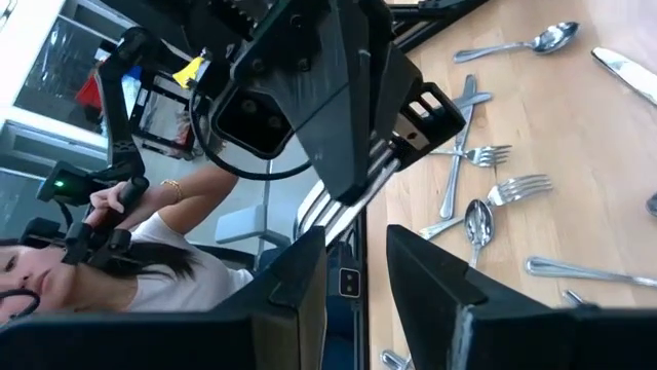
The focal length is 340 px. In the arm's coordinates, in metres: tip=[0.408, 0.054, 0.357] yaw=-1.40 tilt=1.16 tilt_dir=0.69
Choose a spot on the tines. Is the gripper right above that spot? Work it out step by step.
Tines: pixel (379, 179)
Where the gripper would land: (625, 338)
Error right in the image ≈ 0.010 m, ignoring height (the point only appears left of the landing spot because of the viewpoint)
Error up in the image ≈ 0.019 m
Image right, in the arm's axes = (cos(yaw), sin(yaw)) = (cos(-1.40), sin(-1.40)) = (0.170, -0.985)
Image up, in the arm's axes = (-sin(yaw), cos(yaw)) = (0.985, 0.170)
Move = error right × image right + error up × image up = 0.010 × (0.170, -0.985) + 0.019 × (0.985, 0.170) = (0.020, -0.007) m
Target = tip + move = (0.408, 0.054) + (0.020, -0.007) = (0.428, 0.047) m
Distance to move = √(0.020² + (-0.007)²) = 0.021 m
Lined up (within 0.02 m)? 0.021 ≥ 0.02, so no
